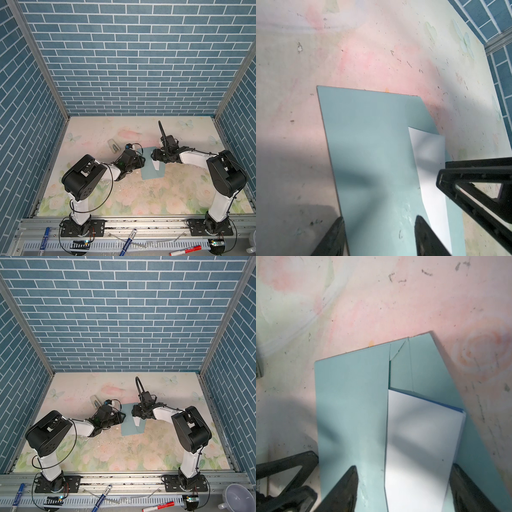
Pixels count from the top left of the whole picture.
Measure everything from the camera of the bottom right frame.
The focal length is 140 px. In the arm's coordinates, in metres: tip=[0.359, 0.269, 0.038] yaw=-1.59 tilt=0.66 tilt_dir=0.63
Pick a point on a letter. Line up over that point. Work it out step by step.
Letter: pixel (422, 444)
Going straight down, the gripper lands at: (411, 460)
Offset right in the image ≈ 0.009 m
Offset up in the image ≈ 0.012 m
Image right, in the arm's axes = (cos(yaw), sin(yaw)) = (cos(-1.59), sin(-1.59)) = (-0.019, -1.000)
Image up, in the arm's axes = (-sin(yaw), cos(yaw)) = (1.000, -0.019)
Move = offset right × image right + offset up × image up = 0.009 × (-0.019, -1.000) + 0.012 × (1.000, -0.019) = (0.012, -0.009) m
New position = tip + move = (0.359, 0.269) + (0.012, -0.009) = (0.371, 0.260) m
Distance to move = √(0.012² + (-0.009)²) = 0.015 m
Already lined up (within 0.02 m)? 0.015 < 0.02, so yes
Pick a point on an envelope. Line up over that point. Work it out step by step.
Envelope: pixel (353, 411)
Going straight down, the gripper lands at: (411, 460)
Offset right in the image ≈ -0.059 m
Offset up in the image ≈ 0.033 m
Image right, in the arm's axes = (cos(yaw), sin(yaw)) = (cos(-1.59), sin(-1.59)) = (-0.019, -1.000)
Image up, in the arm's axes = (-sin(yaw), cos(yaw)) = (1.000, -0.019)
Move = offset right × image right + offset up × image up = -0.059 × (-0.019, -1.000) + 0.033 × (1.000, -0.019) = (0.034, 0.058) m
New position = tip + move = (0.359, 0.269) + (0.034, 0.058) = (0.393, 0.327) m
Distance to move = √(0.034² + 0.058²) = 0.067 m
Already lined up (within 0.02 m)? 0.067 ≥ 0.02, so no
